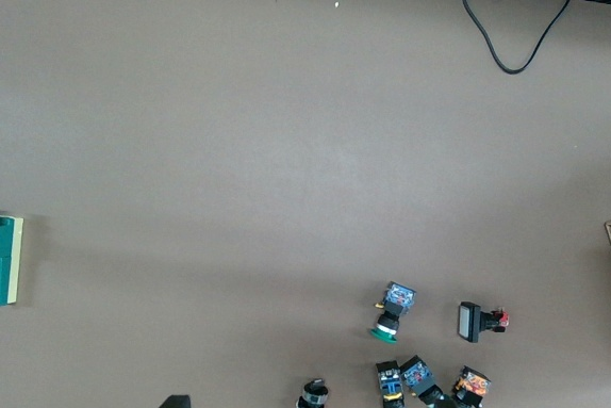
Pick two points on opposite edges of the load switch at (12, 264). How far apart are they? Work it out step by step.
True size ~ 12.4 cm
Edge pixels: (12, 216), (12, 304)
Size in pixels = 304 - 216 = 88 px
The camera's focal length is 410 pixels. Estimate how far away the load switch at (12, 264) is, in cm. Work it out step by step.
Depth = focal length * true size / size in pixels = 410 * 12.4 / 88 = 57.8 cm
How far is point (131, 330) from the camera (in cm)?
58.3
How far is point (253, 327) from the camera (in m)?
0.584
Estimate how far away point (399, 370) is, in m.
0.566
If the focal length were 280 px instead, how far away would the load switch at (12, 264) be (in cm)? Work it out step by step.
Depth = focal length * true size / size in pixels = 280 * 12.4 / 88 = 39.5 cm
